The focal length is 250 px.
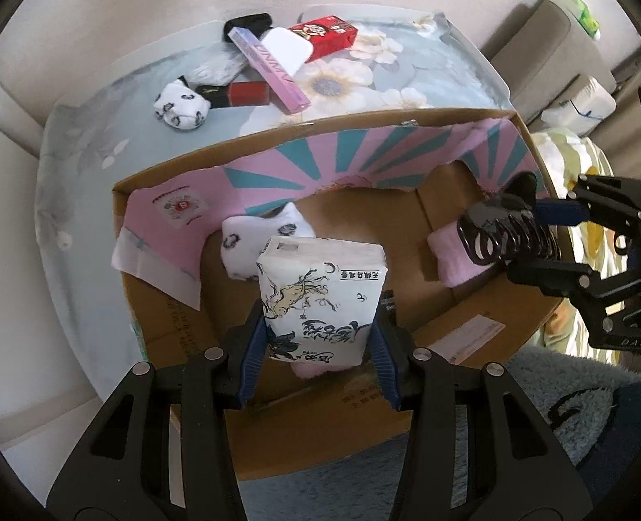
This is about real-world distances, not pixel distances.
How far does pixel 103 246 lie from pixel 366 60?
39.7cm

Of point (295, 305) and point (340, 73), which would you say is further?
point (340, 73)

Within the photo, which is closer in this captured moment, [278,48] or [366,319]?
[366,319]

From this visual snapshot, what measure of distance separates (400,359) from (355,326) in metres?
0.030

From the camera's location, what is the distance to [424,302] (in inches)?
9.47

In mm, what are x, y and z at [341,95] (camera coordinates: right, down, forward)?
(25, -193, 252)

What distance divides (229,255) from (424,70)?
36.7 cm

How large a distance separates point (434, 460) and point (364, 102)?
316 mm

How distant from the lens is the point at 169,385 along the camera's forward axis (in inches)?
2.44

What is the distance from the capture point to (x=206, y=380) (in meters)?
0.061

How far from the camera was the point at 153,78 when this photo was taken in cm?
22.2

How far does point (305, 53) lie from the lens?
219 millimetres

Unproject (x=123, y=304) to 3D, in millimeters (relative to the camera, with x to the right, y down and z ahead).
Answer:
(-203, 46, 200)

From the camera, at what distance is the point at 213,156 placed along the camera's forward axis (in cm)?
14.1

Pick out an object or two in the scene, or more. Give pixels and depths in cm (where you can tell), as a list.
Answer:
- white patterned sock [256,241]
- red lipstick [240,93]: 22.4 cm
- white tissue pack [318,302]: 10.0 cm
- white case [285,52]: 21.7 cm
- pink tube box [269,69]: 21.2 cm
- rolled sock [179,106]: 20.0 cm

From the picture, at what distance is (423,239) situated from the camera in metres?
0.247

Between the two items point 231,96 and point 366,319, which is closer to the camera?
point 366,319

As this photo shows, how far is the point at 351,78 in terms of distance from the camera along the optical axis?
25.6 centimetres
